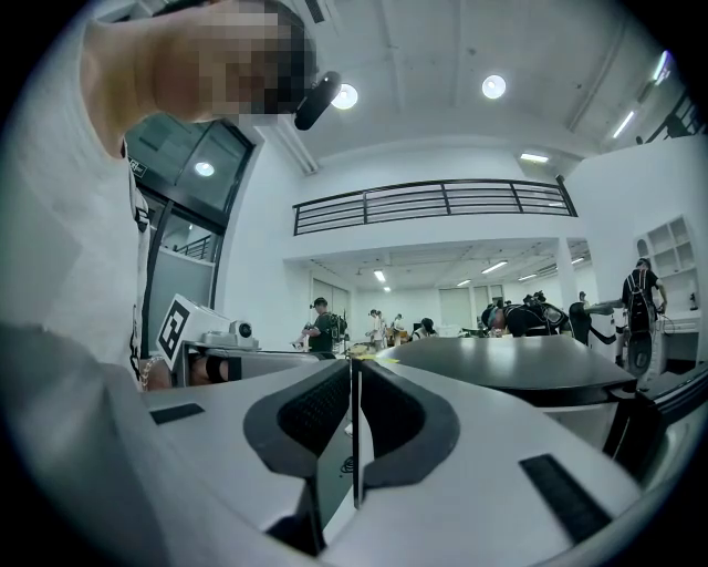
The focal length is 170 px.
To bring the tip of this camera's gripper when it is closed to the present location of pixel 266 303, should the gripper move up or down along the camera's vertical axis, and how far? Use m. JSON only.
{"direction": "down", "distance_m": 0.382}

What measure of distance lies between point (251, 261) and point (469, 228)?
3509 millimetres

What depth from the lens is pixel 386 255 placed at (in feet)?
10.95

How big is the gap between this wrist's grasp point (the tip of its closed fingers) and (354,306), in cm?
537.3

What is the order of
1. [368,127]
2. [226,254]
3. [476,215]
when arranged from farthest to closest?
[368,127], [476,215], [226,254]

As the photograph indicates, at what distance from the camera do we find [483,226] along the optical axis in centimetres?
225.6

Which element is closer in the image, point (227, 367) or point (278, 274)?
point (227, 367)

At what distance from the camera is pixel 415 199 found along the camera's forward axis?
9.166ft

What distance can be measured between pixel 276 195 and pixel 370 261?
2.41 meters

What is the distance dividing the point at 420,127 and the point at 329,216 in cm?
260.2

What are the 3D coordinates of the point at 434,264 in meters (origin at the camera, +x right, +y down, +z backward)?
(1.844, -0.348, -3.730)

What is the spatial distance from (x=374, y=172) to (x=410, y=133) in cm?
111.7

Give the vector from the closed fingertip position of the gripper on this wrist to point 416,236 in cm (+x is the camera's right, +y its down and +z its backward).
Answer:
(97.1, -73.0, -243.4)

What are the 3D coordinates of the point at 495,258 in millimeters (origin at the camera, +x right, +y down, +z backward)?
(3164, -461, -3157)

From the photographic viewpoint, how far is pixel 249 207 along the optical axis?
228.5 centimetres

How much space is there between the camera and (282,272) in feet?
10.23

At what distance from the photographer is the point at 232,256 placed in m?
2.06

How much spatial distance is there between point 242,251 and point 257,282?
55.4cm

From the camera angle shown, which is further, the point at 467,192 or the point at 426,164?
the point at 426,164

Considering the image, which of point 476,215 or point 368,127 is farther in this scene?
point 368,127

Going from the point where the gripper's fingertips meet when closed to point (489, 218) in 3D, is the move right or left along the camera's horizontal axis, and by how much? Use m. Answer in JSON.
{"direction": "right", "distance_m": 2.210}

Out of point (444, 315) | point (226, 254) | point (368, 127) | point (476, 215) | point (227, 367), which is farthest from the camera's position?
point (444, 315)

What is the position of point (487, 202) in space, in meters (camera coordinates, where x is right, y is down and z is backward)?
(2.370, -1.386, -2.409)

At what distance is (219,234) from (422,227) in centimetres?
322.9

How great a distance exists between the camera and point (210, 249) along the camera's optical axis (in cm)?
208.1

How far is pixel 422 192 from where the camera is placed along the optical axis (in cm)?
276.9

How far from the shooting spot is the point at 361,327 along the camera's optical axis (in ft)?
17.00
